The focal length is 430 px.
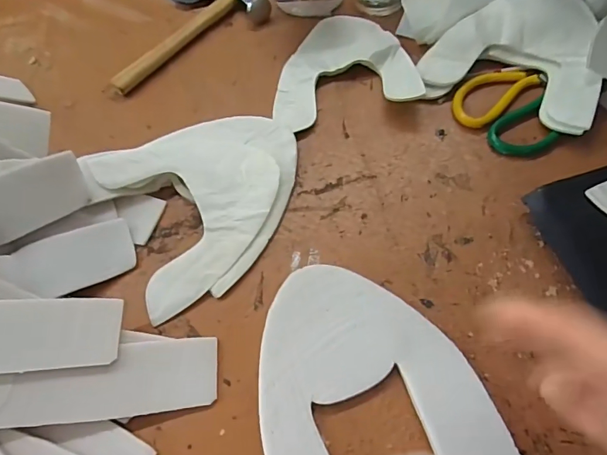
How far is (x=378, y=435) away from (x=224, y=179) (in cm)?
27.6

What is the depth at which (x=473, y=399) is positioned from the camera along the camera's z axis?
32.7 centimetres

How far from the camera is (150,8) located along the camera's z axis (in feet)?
2.107

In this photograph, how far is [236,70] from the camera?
1.794 ft

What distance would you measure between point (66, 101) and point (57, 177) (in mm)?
173

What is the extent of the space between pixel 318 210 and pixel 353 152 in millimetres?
79

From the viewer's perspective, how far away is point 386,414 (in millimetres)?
341

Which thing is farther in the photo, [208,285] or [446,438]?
[208,285]

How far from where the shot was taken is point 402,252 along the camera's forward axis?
15.91 inches

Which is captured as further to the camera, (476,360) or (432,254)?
(432,254)

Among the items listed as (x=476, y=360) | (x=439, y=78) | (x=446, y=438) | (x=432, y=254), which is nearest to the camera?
(x=446, y=438)

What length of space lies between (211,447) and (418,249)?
24.5 centimetres

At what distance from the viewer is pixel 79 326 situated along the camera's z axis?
1.172ft

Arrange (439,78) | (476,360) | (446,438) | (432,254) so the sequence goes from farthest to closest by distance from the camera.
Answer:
(439,78)
(432,254)
(476,360)
(446,438)

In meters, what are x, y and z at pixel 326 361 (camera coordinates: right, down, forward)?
(0.019, 0.110, 0.355)

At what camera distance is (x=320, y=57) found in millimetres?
514

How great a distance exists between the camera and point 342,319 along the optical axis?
0.368 m

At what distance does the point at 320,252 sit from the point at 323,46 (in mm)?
266

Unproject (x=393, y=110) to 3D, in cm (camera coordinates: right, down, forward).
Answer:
(10.0, -13.1, 48.1)

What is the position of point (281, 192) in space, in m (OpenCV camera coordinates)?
(-0.022, -0.035, 0.437)

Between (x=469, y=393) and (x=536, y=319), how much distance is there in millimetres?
119

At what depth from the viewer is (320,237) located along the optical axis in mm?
419

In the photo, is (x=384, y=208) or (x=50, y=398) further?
(x=384, y=208)
